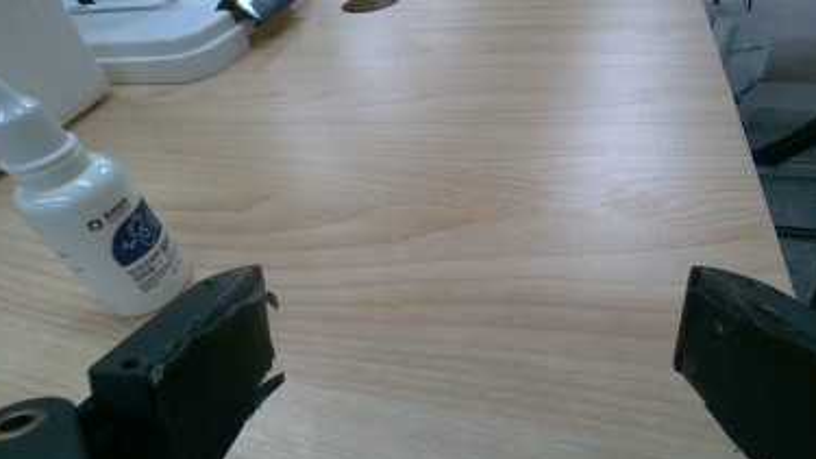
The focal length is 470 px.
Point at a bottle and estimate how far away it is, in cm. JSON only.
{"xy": [90, 218], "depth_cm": 14.0}
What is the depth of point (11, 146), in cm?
12.6
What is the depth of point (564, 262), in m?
0.161
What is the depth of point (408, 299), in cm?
15.8
